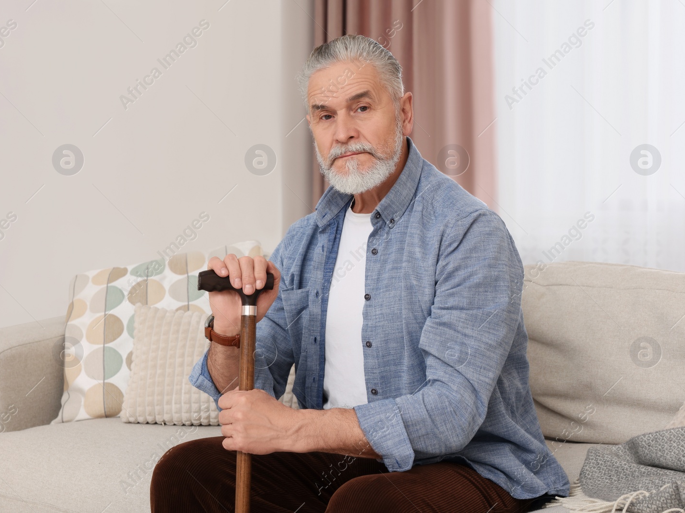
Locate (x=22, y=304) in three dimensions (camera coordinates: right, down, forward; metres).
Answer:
(-1.26, 0.19, 2.68)

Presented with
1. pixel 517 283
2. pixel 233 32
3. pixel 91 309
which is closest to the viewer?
pixel 517 283

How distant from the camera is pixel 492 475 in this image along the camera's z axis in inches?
47.2

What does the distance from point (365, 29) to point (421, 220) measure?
83.7 inches

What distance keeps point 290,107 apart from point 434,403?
2.54 m

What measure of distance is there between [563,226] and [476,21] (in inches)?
38.2

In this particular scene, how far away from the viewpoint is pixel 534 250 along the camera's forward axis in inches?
110

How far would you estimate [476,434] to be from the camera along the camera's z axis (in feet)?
4.07

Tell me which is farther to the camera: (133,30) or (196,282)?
(133,30)

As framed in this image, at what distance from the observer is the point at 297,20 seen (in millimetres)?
3369

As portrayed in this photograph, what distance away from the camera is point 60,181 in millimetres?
2703

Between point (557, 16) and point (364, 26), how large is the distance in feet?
3.08

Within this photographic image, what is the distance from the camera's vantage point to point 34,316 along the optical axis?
2.72 metres

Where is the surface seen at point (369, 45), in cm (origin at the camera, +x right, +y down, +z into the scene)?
(6, -45, 142)

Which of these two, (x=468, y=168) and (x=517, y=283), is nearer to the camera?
(x=517, y=283)

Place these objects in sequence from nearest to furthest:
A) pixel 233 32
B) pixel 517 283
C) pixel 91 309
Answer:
pixel 517 283 < pixel 91 309 < pixel 233 32

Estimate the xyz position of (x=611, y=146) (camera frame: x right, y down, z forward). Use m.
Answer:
(1.04, -0.43, 2.57)

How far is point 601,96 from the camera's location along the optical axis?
2.58 m

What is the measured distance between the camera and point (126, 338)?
2139 millimetres

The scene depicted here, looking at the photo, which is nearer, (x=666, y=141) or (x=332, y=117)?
(x=332, y=117)

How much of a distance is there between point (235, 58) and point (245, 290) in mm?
2296

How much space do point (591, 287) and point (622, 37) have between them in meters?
1.27

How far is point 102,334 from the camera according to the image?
2146 mm
